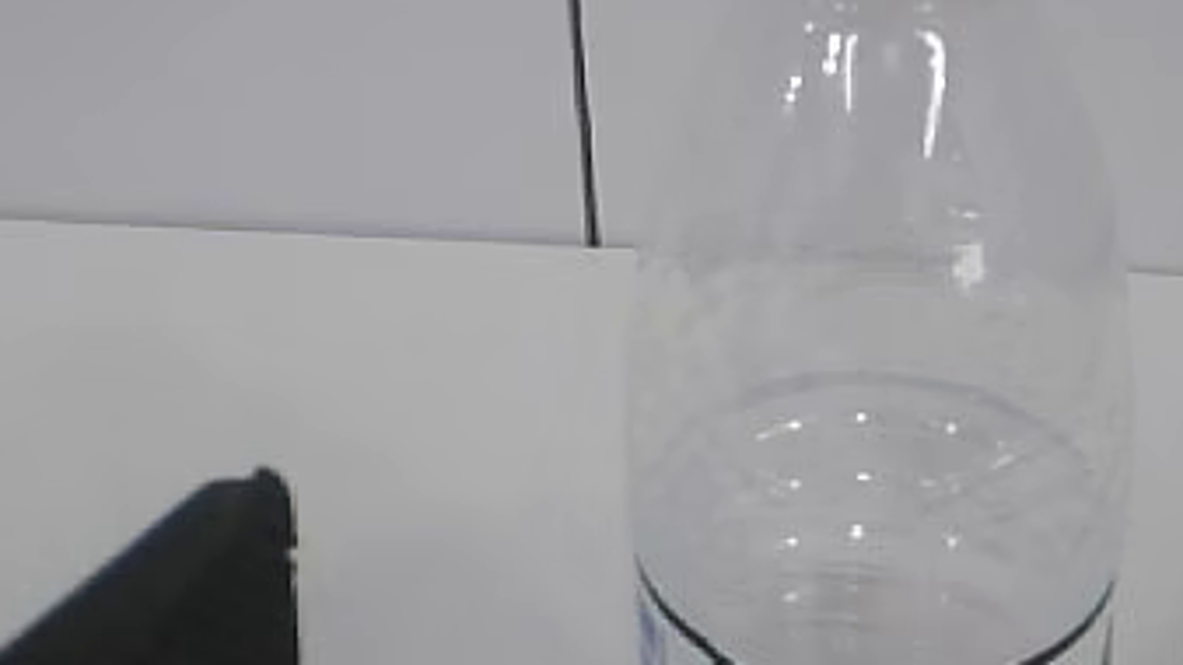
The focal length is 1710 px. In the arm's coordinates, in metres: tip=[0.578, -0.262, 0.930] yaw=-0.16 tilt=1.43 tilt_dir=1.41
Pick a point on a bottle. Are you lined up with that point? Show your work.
Bottle: at (887, 561)
Spot straight below the gripper: below the image
Offset right in the image ≈ 0.018 m
Offset up in the image ≈ 0.052 m
Image right, in the arm's axes = (cos(yaw), sin(yaw)) = (cos(-0.16), sin(-0.16)) = (0.987, -0.159)
Image up, in the arm's axes = (-sin(yaw), cos(yaw)) = (0.159, 0.987)
Move = offset right × image right + offset up × image up = 0.018 × (0.987, -0.159) + 0.052 × (0.159, 0.987) = (0.026, 0.048) m
Goal = tip + move = (0.578, -0.262) + (0.026, 0.048) = (0.604, -0.214) m
Distance to move = √(0.026² + 0.048²) = 0.055 m
Lined up (within 0.02 m)? 0.055 ≥ 0.02, so no
